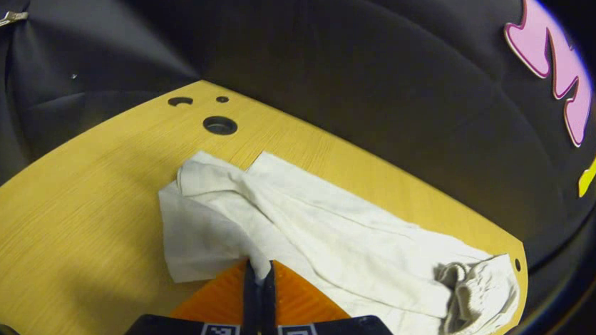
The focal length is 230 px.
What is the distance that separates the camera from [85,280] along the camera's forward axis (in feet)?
0.337

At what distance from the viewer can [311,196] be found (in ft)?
0.934

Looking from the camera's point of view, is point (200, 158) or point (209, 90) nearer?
point (200, 158)

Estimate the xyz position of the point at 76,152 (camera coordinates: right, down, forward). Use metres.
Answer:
(-0.274, -0.021, 0.185)

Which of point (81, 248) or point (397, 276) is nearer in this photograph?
point (81, 248)

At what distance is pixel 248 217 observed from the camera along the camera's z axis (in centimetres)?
21.4

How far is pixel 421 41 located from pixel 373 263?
312 mm

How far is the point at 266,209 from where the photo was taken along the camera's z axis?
0.223 metres

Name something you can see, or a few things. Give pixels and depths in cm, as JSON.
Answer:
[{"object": "trousers", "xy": [319, 239], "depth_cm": 22.5}]

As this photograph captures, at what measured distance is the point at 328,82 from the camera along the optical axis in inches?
13.01

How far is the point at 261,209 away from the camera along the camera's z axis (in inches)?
8.78

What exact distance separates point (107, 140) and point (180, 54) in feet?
0.812

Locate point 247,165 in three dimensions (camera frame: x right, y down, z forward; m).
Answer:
(-0.065, -0.003, 0.289)

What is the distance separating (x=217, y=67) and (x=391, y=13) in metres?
0.312

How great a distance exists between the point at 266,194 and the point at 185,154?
0.404 feet

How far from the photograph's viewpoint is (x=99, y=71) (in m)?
0.298

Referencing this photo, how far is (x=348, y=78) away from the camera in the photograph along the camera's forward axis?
0.315m

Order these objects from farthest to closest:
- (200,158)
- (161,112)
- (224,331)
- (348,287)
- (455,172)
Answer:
(455,172) > (161,112) > (200,158) > (348,287) > (224,331)
